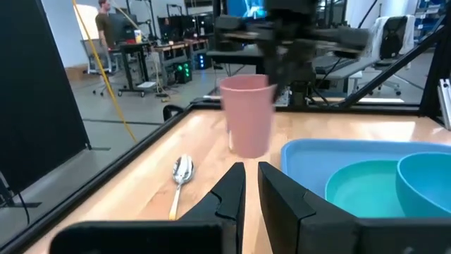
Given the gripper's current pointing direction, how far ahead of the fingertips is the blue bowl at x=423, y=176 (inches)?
6.9 inches
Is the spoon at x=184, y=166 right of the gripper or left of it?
Left
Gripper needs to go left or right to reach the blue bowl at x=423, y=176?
Right
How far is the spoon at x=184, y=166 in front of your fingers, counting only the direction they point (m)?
0.296 meters
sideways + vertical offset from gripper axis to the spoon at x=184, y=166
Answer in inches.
Left by 3.7 inches / down by 6.4 inches
